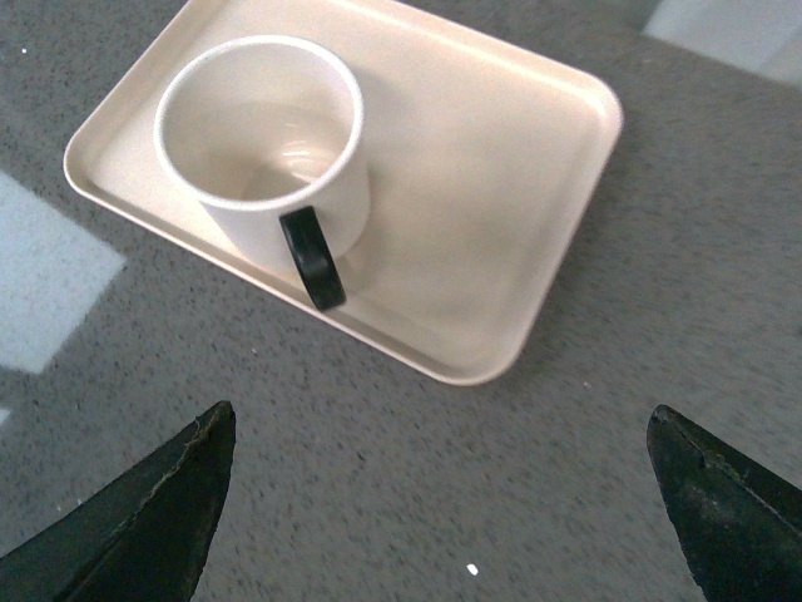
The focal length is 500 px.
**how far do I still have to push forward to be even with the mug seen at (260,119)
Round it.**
0.21 m

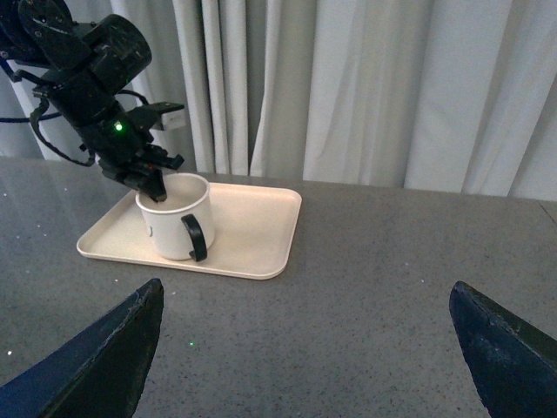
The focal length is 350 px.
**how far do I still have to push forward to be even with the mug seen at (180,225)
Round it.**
0.29 m

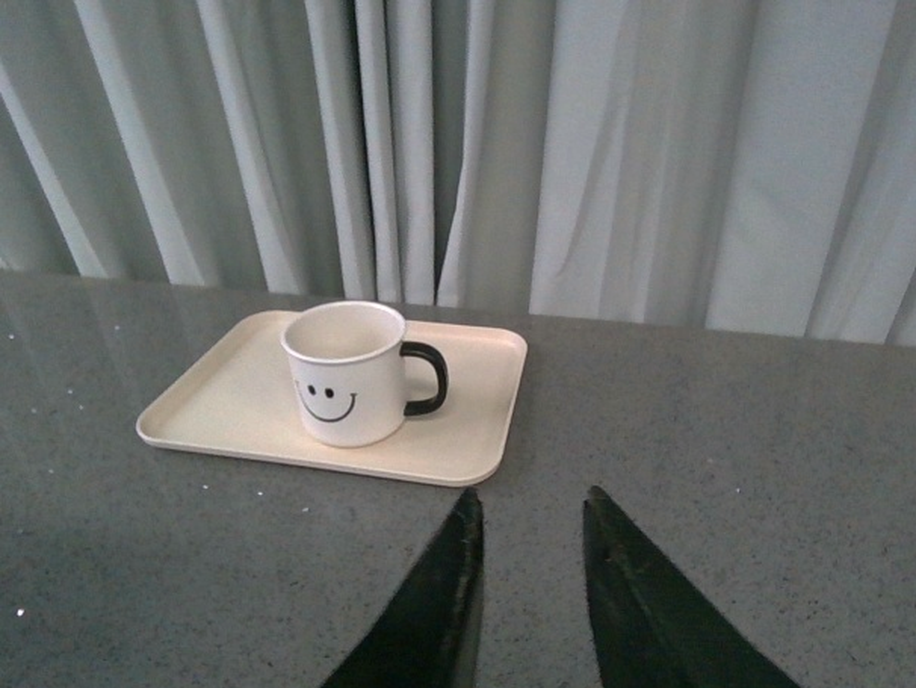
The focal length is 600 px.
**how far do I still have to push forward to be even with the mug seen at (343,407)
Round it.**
0.30 m

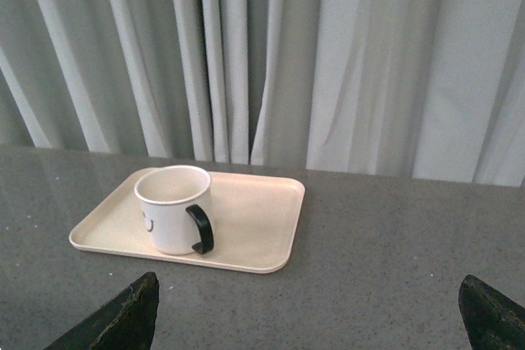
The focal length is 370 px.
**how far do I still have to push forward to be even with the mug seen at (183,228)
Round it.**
0.30 m

